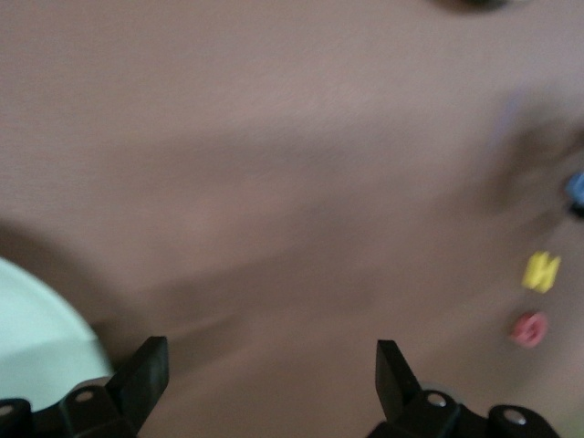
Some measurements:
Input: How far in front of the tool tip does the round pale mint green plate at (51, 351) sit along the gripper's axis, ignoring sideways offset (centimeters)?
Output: 0.6 centimeters ahead.
